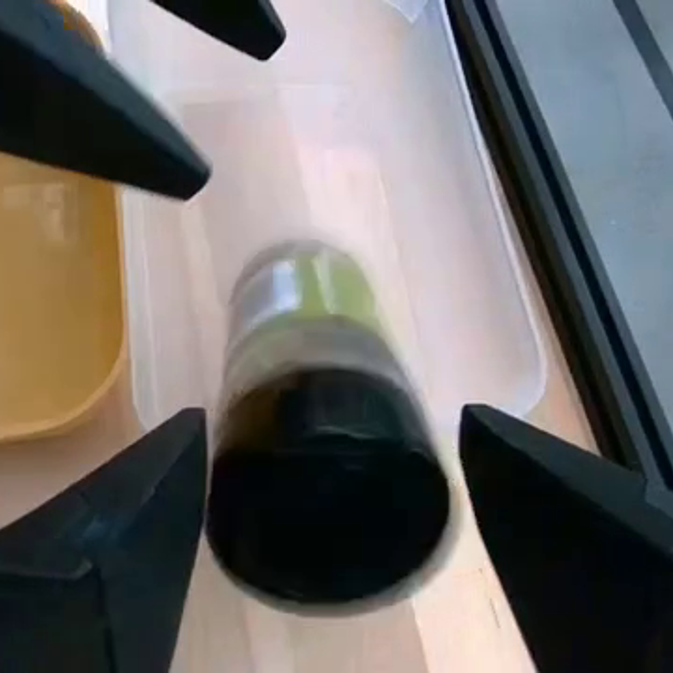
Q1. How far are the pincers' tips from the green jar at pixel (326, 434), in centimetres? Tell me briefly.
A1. Straight-line range from the fingertips to the green jar at pixel (326, 434): 1.1 centimetres.

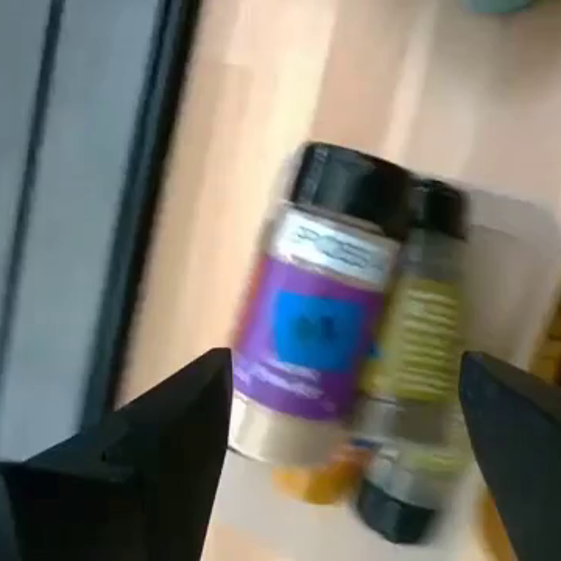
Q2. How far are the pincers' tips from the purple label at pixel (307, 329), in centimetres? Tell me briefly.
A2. Straight-line range from the fingertips to the purple label at pixel (307, 329): 6.5 centimetres.

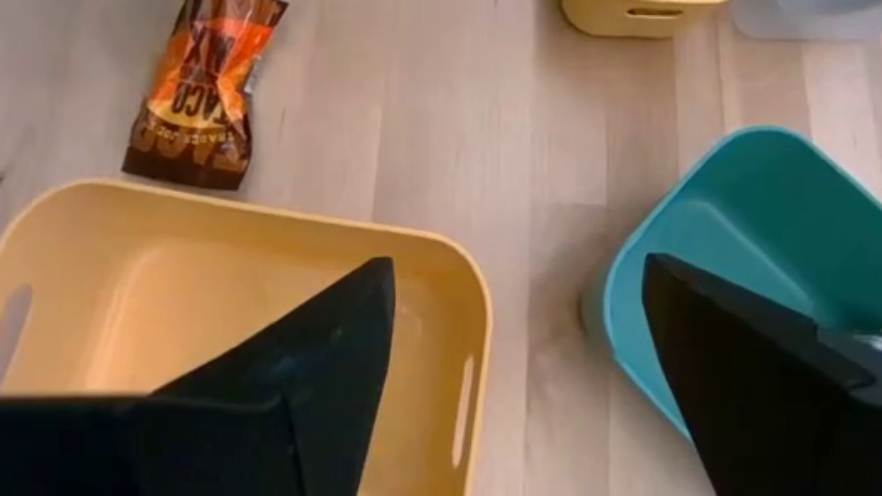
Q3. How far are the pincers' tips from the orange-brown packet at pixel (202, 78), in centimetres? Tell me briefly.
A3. Straight-line range from the fingertips to the orange-brown packet at pixel (202, 78): 26.6 centimetres.

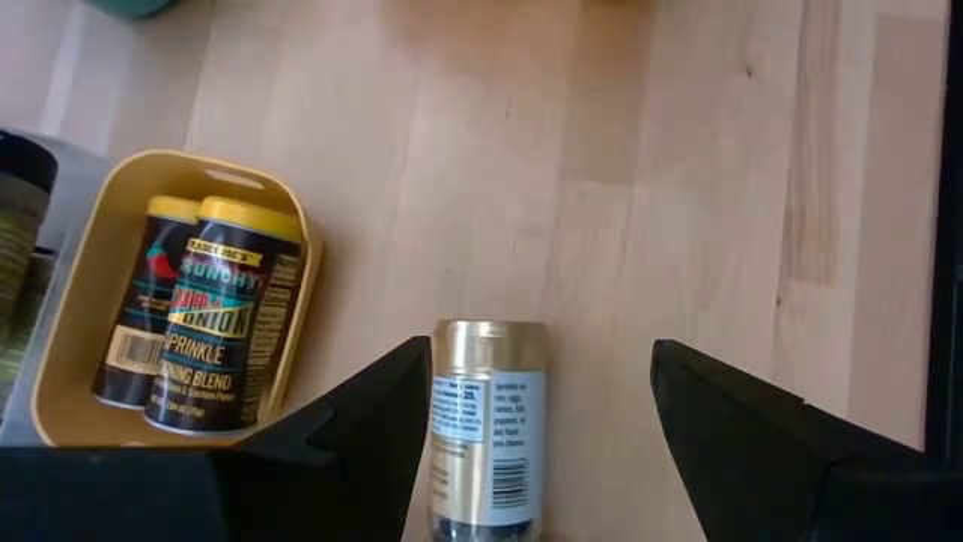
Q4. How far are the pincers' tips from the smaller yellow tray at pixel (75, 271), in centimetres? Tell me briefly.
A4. Straight-line range from the fingertips to the smaller yellow tray at pixel (75, 271): 25.0 centimetres.

